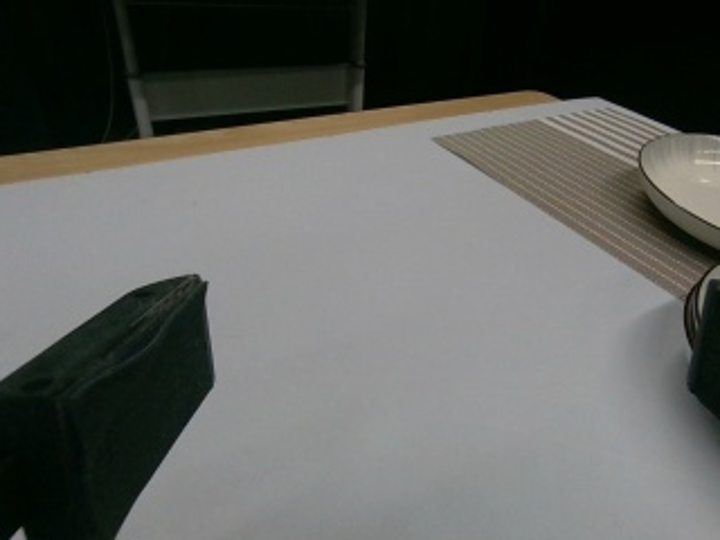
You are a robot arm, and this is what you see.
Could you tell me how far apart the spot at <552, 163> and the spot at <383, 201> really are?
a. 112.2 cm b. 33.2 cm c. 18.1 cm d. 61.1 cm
c
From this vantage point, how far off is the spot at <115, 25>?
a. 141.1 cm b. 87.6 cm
a
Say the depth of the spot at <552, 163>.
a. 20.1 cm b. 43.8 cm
b
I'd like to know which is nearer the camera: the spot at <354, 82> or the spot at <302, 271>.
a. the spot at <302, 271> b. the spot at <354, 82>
a
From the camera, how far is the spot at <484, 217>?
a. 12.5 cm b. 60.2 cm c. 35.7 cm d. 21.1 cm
c
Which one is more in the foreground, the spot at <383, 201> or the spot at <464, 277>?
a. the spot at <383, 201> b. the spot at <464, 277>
b
